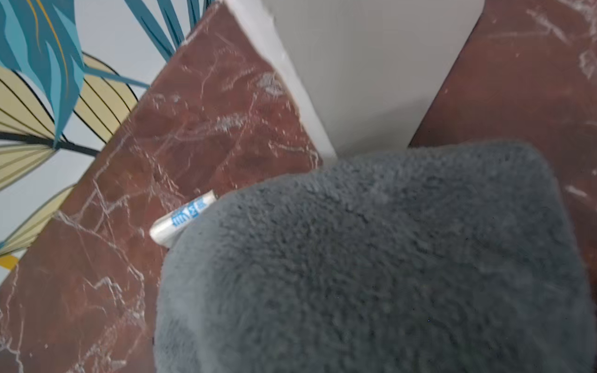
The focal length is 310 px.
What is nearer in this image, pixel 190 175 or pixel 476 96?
pixel 476 96

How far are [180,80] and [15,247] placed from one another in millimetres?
257

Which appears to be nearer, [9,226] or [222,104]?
[222,104]

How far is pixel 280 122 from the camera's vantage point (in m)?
0.23

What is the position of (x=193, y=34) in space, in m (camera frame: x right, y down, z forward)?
(-0.112, -0.151, 0.318)

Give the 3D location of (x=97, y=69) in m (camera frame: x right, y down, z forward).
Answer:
(-0.219, -0.119, 0.317)

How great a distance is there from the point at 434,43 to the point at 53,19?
330 mm

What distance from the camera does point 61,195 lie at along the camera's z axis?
340 mm

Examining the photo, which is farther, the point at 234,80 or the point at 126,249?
the point at 234,80

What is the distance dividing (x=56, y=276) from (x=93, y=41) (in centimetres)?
22.0

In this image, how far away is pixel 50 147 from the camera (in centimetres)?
31.1

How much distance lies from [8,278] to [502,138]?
0.40m

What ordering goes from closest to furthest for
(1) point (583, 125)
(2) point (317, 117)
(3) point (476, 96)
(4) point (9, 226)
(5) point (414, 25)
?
1. (2) point (317, 117)
2. (5) point (414, 25)
3. (1) point (583, 125)
4. (3) point (476, 96)
5. (4) point (9, 226)

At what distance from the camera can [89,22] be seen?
0.966ft

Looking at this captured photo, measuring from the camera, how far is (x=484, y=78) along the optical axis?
0.629 ft

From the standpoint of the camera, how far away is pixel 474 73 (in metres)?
0.20

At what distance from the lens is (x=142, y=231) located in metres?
0.24

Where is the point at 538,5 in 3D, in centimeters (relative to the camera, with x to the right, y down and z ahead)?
(14.4, -10.3, 19.9)

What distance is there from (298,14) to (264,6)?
0.041ft

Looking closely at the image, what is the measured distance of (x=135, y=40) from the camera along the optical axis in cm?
33.7

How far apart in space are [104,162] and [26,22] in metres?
0.13

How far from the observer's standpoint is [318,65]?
0.10 m

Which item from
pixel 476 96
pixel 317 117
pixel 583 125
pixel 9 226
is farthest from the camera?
pixel 9 226
